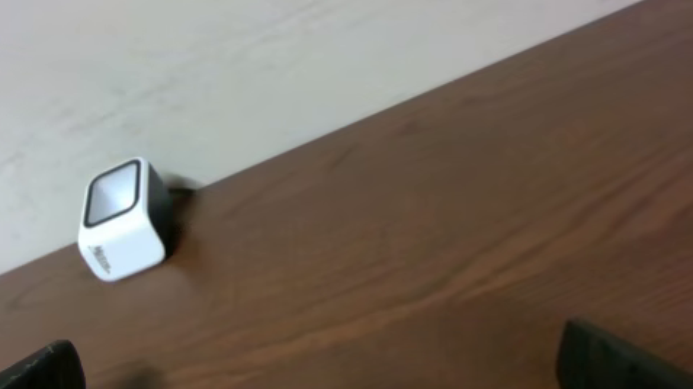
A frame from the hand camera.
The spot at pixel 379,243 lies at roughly 39.0 centimetres from the camera.
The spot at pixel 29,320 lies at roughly 50.4 centimetres from the camera.
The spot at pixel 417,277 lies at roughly 34.2 centimetres from the camera.
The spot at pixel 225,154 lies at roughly 60.7 centimetres from the camera.
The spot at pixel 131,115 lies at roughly 56.4 centimetres from the camera.
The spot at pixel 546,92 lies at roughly 48.8 centimetres from the camera.
